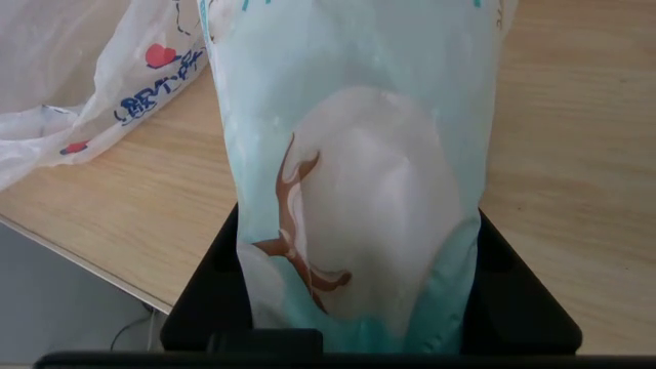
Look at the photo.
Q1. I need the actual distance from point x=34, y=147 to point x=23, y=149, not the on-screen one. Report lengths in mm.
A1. 9

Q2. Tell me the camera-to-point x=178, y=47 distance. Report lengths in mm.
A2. 261

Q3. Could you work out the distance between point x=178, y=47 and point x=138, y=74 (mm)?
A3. 37

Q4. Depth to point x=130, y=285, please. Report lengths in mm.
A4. 232

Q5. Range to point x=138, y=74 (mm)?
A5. 258

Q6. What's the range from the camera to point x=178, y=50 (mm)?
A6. 264

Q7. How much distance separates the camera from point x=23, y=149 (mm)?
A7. 248

